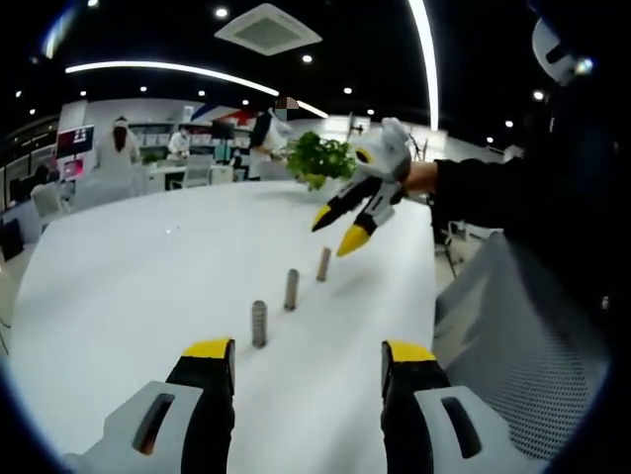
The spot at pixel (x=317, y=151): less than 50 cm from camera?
no
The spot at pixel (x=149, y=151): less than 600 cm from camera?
yes
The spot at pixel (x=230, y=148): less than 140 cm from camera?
no
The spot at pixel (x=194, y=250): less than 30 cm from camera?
no
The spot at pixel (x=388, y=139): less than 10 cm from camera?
no
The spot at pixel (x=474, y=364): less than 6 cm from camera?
no
